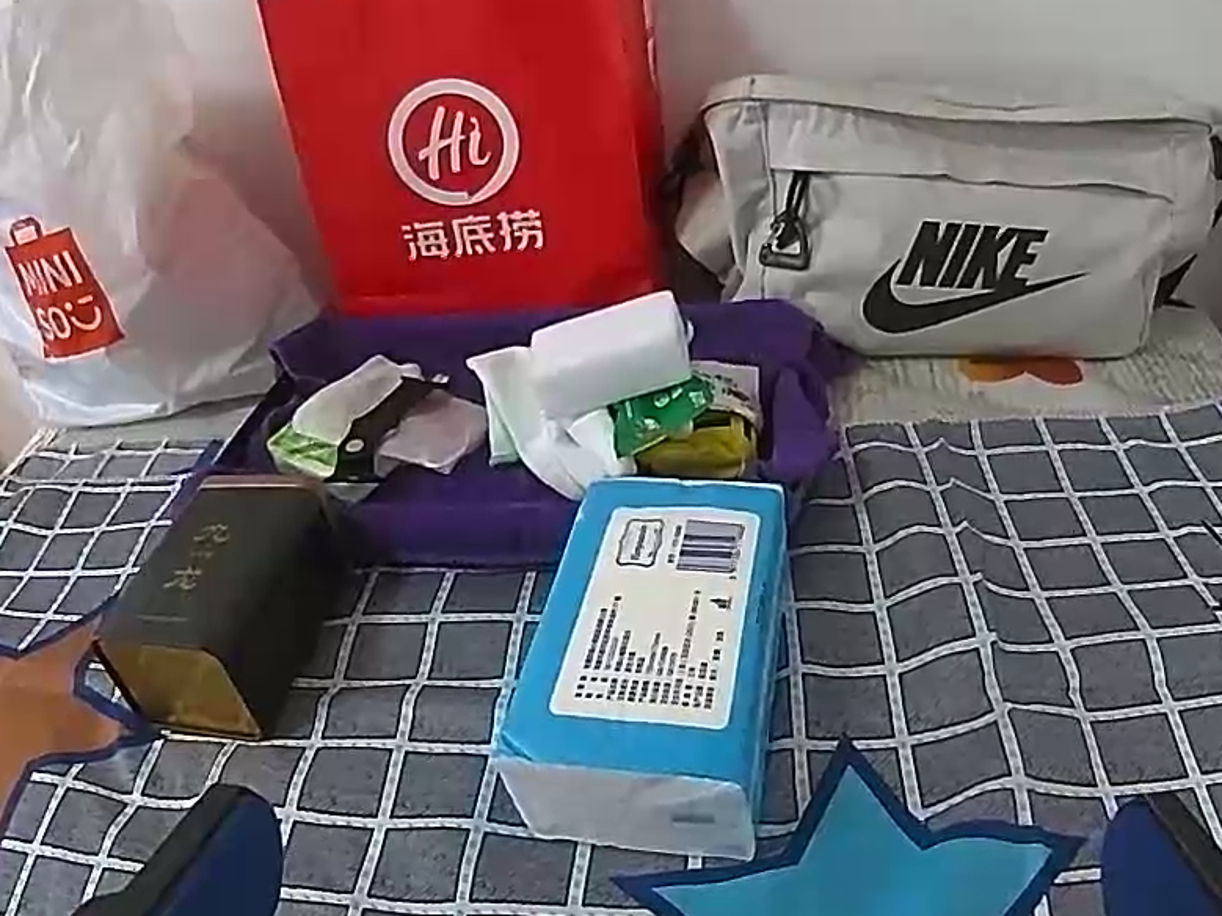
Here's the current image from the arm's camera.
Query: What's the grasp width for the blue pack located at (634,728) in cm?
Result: around 9.3 cm
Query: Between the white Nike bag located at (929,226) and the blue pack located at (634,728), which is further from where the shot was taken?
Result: the white Nike bag
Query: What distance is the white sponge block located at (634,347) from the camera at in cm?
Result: around 48.6 cm
